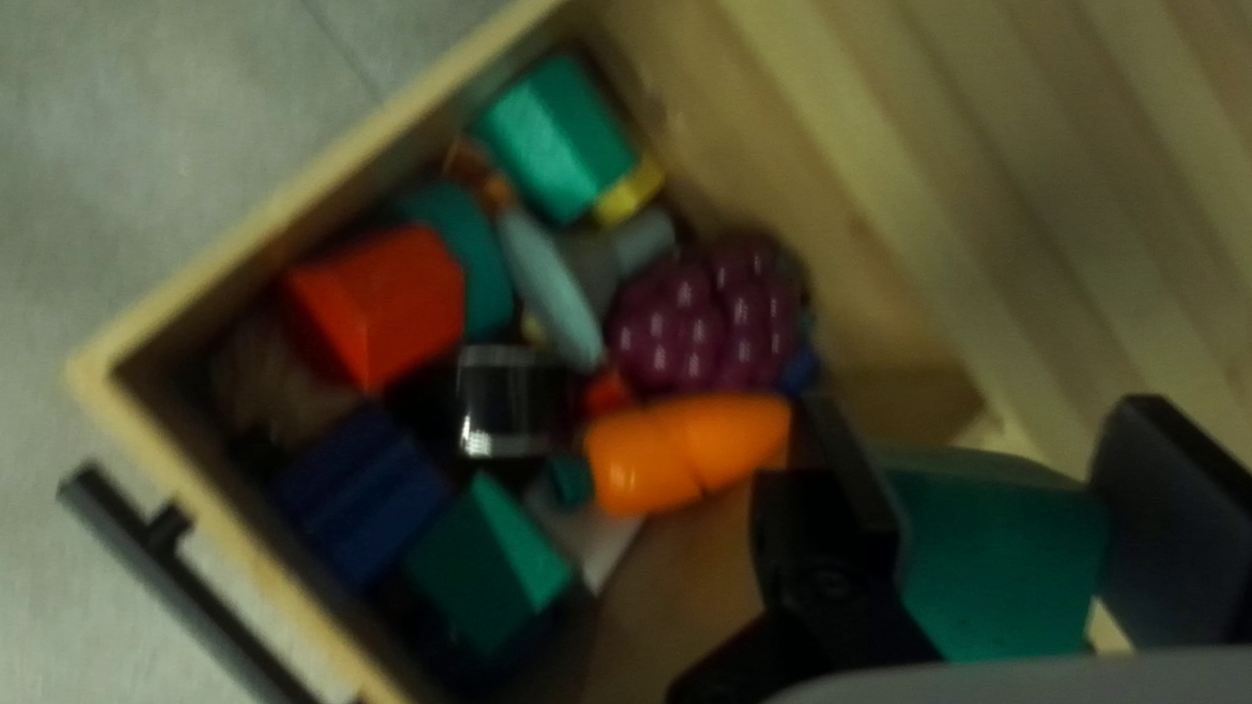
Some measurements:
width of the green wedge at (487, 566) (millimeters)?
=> Something like 42 mm.
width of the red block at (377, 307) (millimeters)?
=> Something like 53 mm.
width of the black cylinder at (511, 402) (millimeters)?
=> Something like 41 mm.
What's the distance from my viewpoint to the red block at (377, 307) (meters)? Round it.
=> 0.27 m from the camera.
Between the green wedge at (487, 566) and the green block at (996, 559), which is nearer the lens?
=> That would be the green block.
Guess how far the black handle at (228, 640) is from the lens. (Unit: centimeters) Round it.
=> The black handle at (228, 640) sits about 27 cm away.
